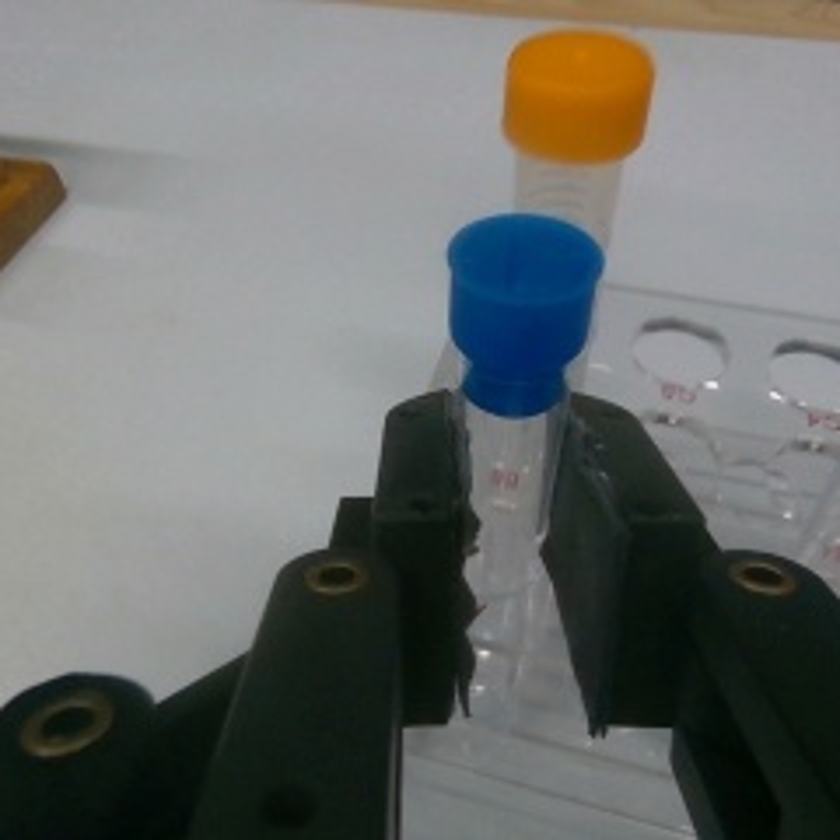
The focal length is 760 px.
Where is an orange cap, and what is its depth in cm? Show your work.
Location: (575, 96)
Edge pixels: (505, 98), (649, 98)
Size in the image = 649 - 505 = 144 px
Actual size ≈ 2.0 cm
Distance = focal length · actual size / size in the image = 760 · 2.0 / 144 = 10.6 cm
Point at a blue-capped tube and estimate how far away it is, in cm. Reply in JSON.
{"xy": [526, 257], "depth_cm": 6.6}
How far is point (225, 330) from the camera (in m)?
0.250
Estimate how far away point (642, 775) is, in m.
0.153
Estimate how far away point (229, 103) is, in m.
0.344
